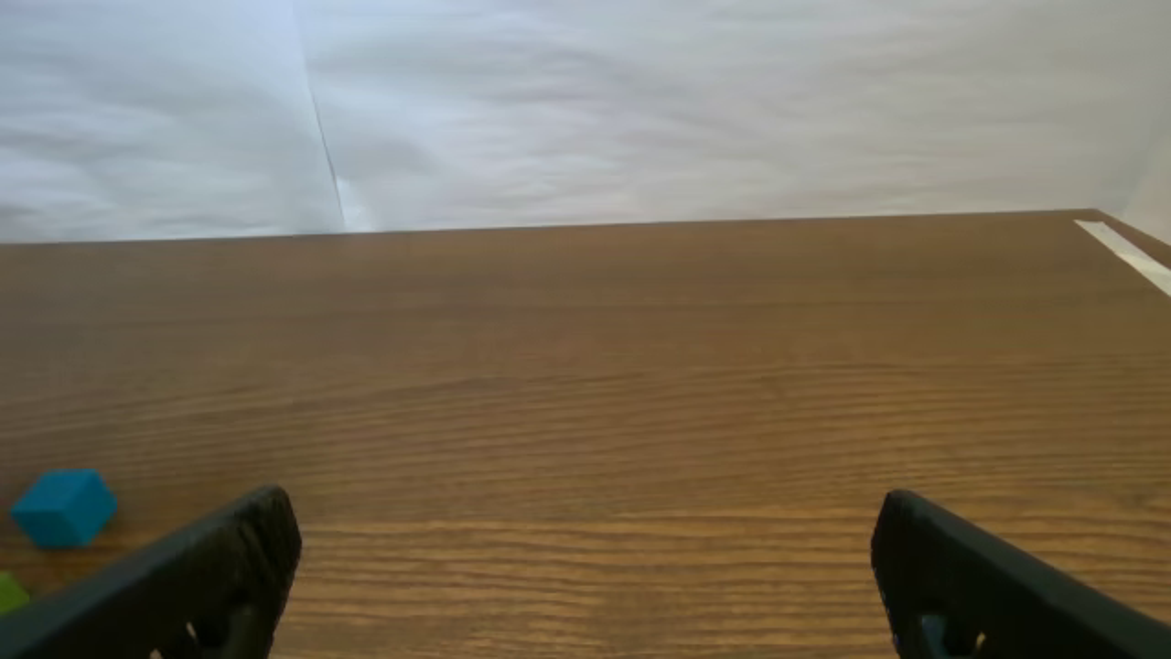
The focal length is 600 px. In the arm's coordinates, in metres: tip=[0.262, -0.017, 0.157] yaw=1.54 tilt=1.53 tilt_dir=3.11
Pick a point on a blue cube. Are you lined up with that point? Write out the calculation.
Blue cube: at (64, 509)
Spot straight below the gripper: below the picture
Offset right in the picture: about -0.267 m
Offset up in the picture: about 0.136 m
Picture right, in the arm's axes = (cos(yaw), sin(yaw)) = (cos(1.54), sin(1.54)) = (0.031, 1.000)
Picture up, in the arm's axes = (-sin(yaw), cos(yaw)) = (-1.000, 0.031)
Move = offset right * picture right + offset up * picture up = -0.267 * (0.031, 1.000) + 0.136 * (-1.000, 0.031) = (-0.144, -0.263) m
Goal = tip + move = (0.262, -0.017) + (-0.144, -0.263) = (0.118, -0.280) m
Distance to move = sqrt((-0.144)^2 + (-0.263)^2) = 0.300 m
Lined up (within 0.02 m)? 0.300 >= 0.02, so no
